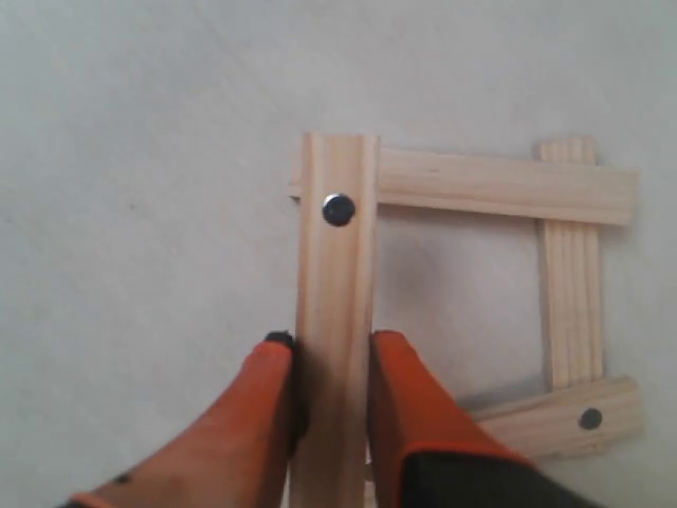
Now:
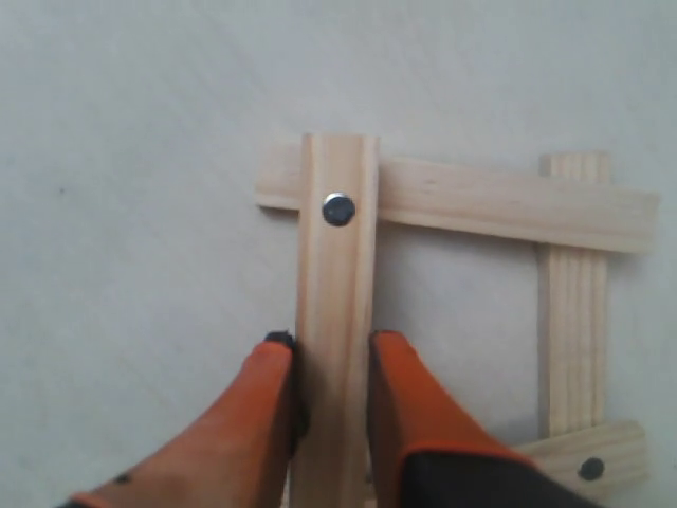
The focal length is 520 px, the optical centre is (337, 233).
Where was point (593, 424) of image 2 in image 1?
[592, 379]
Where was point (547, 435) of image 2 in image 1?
[550, 389]
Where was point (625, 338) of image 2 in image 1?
[620, 301]
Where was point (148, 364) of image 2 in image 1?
[202, 335]
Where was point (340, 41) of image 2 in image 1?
[349, 54]
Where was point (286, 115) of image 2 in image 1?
[306, 120]
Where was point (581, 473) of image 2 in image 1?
[581, 423]
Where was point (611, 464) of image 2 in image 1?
[609, 414]
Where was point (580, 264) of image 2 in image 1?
[573, 235]
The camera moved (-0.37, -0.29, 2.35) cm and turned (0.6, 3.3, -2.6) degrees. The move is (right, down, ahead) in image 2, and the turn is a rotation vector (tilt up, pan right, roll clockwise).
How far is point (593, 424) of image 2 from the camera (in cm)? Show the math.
Match in image 1: (592, 379)
Lens distortion: small
Corrected for the turn = (592, 379) rotated by (-0.6, -3.3, 2.6) degrees = (550, 392)
Disparity in x = 550 − 593 = -43 px
Pixels from centre = 550 − 337 = 213 px
Depth = (focal length × move right − pixels from centre × move ahead) / disparity = (520 × (-0.37) − 213 × 2.35) / (-43) = (-192.4 − 500.55) / (-43) = -692.95 / (-43) = 16.1 cm
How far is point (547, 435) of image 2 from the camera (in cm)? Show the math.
Match in image 1: (550, 389)
Lens distortion: small
Corrected for the turn = (550, 389) rotated by (-0.6, -3.3, 2.6) degrees = (509, 400)
Disparity in x = 509 − 547 = -38 px
Pixels from centre = 509 − 337 = 172 px
Depth = (focal length × move right − pixels from centre × move ahead) / disparity = (520 × (-0.37) − 172 × 2.35) / (-38) = (-192.4 − 404.2) / (-38) = -596.6 / (-38) = 15.7 cm
